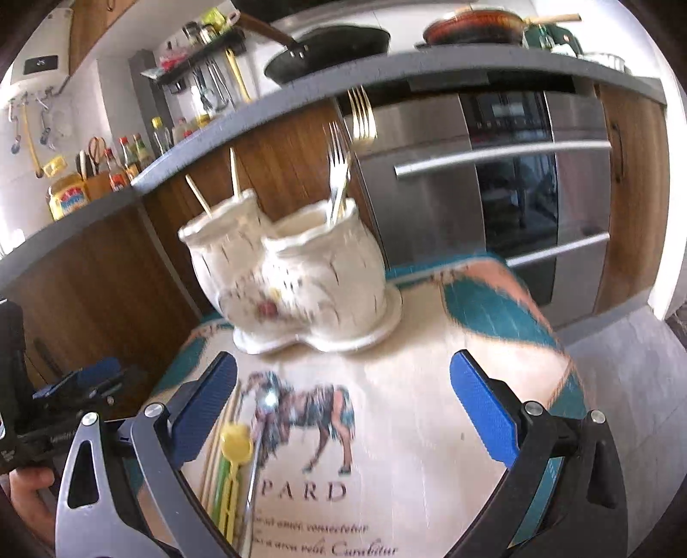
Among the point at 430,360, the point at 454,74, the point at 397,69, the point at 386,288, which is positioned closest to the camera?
the point at 430,360

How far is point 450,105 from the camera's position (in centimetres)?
33.4

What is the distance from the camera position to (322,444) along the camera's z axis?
16.0cm

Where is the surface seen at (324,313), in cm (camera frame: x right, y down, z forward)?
(-1.2, 2.4, 19.5)

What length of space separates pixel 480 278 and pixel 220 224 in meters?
0.252

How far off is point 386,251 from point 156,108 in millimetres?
1106

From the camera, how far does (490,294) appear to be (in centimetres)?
22.6

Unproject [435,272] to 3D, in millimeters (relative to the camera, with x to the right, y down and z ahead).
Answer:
(108, -10, 286)

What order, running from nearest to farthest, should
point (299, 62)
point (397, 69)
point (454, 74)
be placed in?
point (397, 69), point (454, 74), point (299, 62)

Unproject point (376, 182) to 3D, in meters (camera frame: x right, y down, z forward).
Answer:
(0.060, -0.166, 0.418)

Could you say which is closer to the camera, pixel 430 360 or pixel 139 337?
pixel 430 360

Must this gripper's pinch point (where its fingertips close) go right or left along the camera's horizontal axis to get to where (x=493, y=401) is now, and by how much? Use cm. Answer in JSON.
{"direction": "right", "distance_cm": 4.8}

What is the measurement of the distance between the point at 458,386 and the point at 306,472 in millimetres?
120

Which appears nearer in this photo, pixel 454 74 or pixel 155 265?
pixel 454 74

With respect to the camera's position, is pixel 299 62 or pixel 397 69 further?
pixel 299 62

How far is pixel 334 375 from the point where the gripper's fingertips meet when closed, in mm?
96

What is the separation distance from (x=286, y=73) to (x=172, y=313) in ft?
2.120

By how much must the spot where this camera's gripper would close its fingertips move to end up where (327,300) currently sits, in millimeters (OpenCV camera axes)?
(-10, -23, 59)

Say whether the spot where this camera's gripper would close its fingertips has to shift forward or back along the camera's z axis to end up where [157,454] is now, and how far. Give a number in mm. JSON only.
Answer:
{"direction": "back", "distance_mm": 87}

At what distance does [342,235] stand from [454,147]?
0.329 metres

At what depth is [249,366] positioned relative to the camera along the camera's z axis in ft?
0.846

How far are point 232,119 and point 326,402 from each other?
425 mm

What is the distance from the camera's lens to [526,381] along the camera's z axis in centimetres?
13.9

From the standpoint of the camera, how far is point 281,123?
1.227 feet

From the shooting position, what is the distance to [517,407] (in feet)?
0.209

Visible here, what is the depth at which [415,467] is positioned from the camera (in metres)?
0.125

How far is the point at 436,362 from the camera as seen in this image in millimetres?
189
